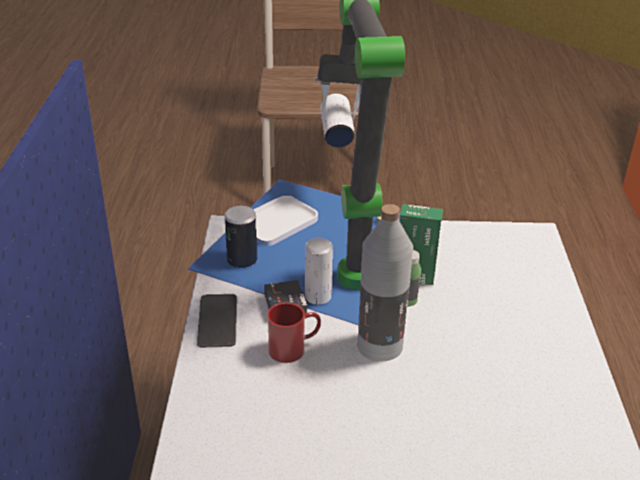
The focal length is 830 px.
How much farther into the scene does the can seen at (x=241, y=237) lie than the bottle seen at (x=384, y=288)? Give it in meters. Answer: 0.27
Camera distance of the tray seen at (x=282, y=219)? Give it in meters. Answer: 1.92
For this image, is the camera closer to pixel (x=419, y=294) or not, when compared with pixel (x=373, y=105)? Yes or no? Answer: no
how far away is pixel (x=517, y=398) from the camera in this shot
Give it in meters. Answer: 1.48
Distance of the mug seen at (x=288, y=337) from the lens? Give it in meters. Answer: 1.51
